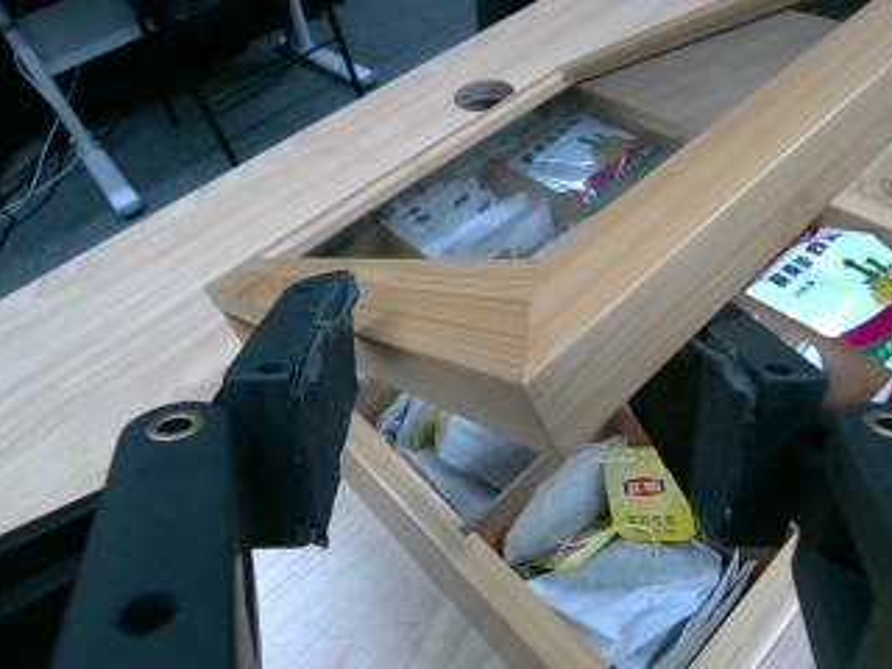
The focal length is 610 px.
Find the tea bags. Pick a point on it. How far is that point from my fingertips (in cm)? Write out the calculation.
Where the fingertips would meet: pixel (508, 345), depth ≈ 11.2 cm
Tea bags: pixel (623, 494), depth ≈ 20.8 cm
Ahead = object depth − fingertip depth = 20.8 − 11.2 = 9.6 cm
Right of the fingertips ≈ 4.8 cm
Down from the fingertips ≈ 5.3 cm
Straight-line distance = √(ahead² + right² + down²) = √(9.6² + 4.8² + 5.3²) = 12.0 cm
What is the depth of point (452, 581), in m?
0.208
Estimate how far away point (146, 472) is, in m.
0.065
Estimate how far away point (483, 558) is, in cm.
18.0
